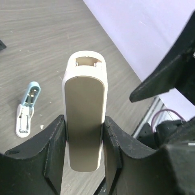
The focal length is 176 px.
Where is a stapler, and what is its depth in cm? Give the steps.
Pixel: (85, 102)
Endpoints: (65, 111), (105, 111)
Span in the image = 105 - 65 = 40 px
Real span ≈ 2.7 cm
Depth = focal length · real span / span in the image = 176 · 2.7 / 40 = 11.9 cm
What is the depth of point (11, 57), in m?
0.412
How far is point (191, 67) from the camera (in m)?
0.211
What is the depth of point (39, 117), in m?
0.390
